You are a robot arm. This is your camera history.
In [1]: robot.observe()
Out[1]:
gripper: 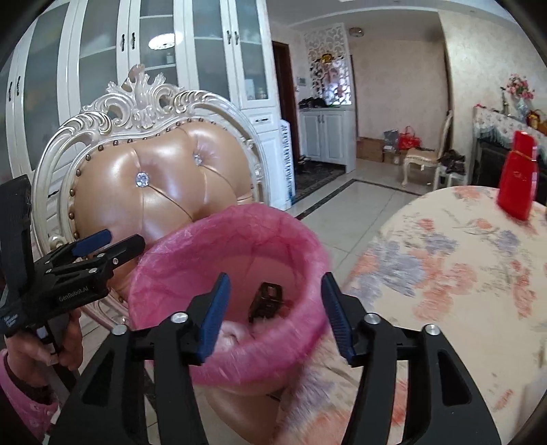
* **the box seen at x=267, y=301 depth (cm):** 35
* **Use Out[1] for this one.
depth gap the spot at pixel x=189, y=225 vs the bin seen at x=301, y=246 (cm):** 7
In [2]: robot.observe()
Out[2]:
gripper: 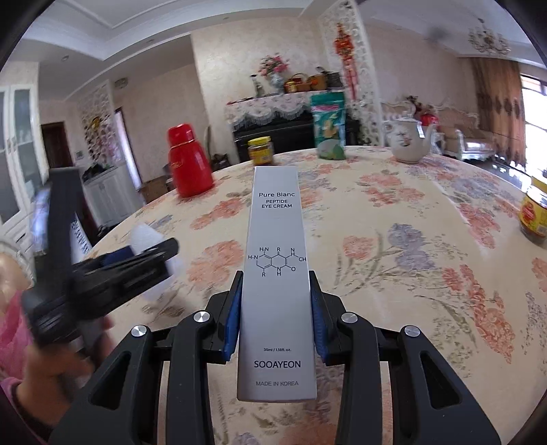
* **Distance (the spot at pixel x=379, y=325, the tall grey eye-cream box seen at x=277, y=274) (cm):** 13
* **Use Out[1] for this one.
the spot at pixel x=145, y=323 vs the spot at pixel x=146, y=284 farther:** spot at pixel x=146, y=284
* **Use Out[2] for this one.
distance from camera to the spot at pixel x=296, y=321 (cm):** 9
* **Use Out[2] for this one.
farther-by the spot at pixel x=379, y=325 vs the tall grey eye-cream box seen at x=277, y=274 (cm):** 6
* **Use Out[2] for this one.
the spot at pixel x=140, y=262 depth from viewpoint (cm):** 13
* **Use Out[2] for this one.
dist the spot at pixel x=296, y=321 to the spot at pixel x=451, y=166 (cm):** 74
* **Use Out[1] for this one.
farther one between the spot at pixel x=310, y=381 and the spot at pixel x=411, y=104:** spot at pixel x=411, y=104
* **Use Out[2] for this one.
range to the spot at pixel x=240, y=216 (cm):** 43
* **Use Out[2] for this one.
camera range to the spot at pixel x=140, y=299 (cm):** 25
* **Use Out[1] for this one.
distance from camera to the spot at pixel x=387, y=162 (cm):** 332
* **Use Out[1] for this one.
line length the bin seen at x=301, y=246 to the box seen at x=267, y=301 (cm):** 15
